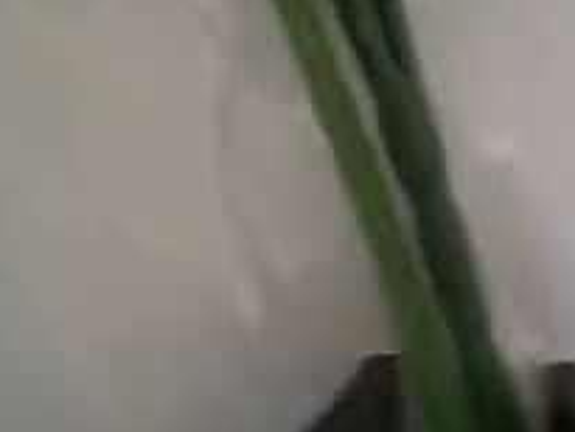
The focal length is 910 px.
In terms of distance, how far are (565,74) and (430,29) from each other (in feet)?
0.056

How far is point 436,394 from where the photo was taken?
99 mm

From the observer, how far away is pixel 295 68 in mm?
107

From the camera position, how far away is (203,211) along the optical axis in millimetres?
105

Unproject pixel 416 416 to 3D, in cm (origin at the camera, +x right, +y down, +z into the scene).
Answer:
(1.5, 2.2, 9.9)

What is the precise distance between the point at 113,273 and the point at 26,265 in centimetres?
1.0

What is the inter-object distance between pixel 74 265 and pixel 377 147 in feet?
0.122

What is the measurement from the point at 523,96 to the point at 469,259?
2.1cm

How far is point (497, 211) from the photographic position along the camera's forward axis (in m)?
0.103

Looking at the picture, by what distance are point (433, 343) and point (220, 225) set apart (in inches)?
1.09

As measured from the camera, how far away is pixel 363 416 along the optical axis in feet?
0.290

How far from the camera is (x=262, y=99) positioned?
0.107 meters

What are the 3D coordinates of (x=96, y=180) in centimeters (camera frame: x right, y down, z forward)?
(-2.1, -0.4, 10.7)

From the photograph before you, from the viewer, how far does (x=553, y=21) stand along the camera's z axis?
0.352ft

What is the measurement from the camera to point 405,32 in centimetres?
10.5

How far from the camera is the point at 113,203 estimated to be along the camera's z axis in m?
0.106

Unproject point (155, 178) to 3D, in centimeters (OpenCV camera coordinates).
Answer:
(-1.5, -0.4, 10.6)
